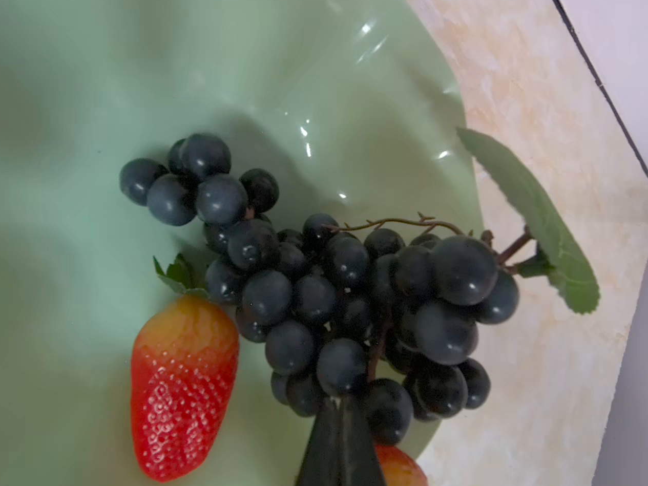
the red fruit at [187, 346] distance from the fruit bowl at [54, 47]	102 mm.
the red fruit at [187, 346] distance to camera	125 mm.
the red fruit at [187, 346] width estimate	35 mm.
